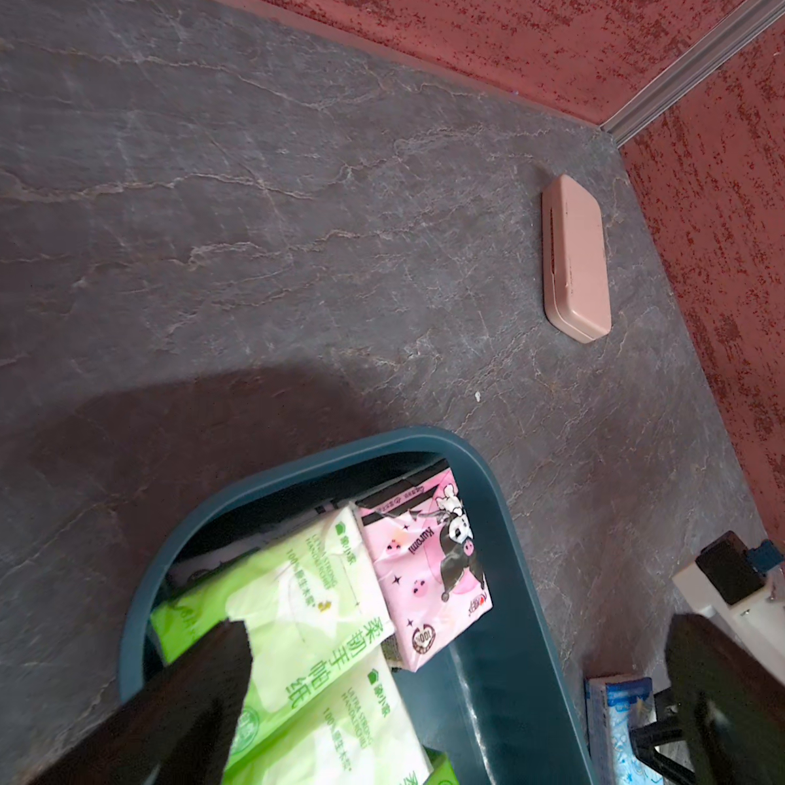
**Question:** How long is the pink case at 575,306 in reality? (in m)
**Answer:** 0.168m.

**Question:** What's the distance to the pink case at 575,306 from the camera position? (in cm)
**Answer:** 40.6cm.

